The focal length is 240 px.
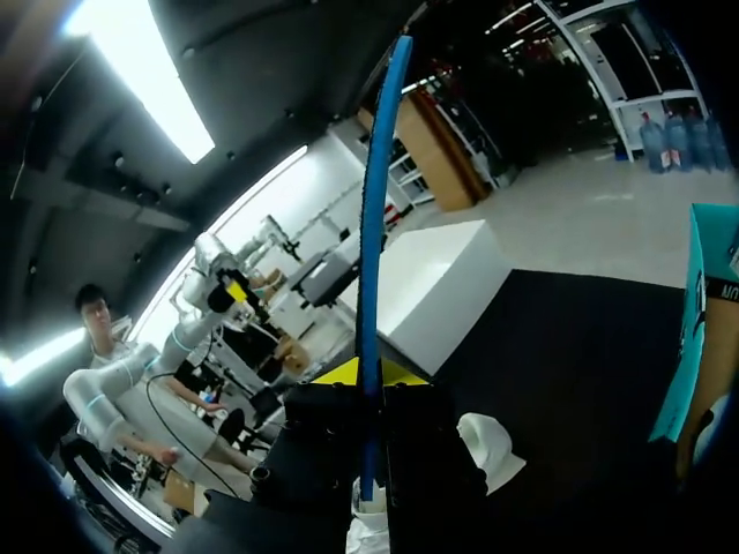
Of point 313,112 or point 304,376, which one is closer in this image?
point 304,376

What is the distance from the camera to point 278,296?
3.997 metres

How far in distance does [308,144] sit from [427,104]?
2825 millimetres

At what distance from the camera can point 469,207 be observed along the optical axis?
3.091 meters

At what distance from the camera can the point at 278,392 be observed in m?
2.047

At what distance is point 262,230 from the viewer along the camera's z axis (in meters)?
1.524

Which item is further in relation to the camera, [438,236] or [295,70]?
[295,70]

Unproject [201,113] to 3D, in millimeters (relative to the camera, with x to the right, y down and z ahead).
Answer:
(-2224, -2084, 2143)

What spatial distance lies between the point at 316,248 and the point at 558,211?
389.0 centimetres

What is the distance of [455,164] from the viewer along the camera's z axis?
2904 millimetres

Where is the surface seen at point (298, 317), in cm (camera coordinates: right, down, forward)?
(-112.0, 72.9, 367.7)

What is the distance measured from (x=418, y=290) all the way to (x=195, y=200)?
5.241 m

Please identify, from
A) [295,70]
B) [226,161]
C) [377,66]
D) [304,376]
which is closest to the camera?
[304,376]

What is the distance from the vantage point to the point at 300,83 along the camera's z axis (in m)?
3.263

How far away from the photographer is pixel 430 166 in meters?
3.226

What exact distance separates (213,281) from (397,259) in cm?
49.3

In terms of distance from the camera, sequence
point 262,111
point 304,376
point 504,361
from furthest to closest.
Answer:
1. point 262,111
2. point 304,376
3. point 504,361

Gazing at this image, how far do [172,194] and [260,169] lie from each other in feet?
6.128

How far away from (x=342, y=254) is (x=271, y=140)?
4.074 metres

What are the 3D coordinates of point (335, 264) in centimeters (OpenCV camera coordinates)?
(-28.4, -5.4, 199.8)

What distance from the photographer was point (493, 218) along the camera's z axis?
236.8 centimetres

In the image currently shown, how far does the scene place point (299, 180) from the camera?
4539 mm

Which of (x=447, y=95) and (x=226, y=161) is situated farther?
(x=226, y=161)
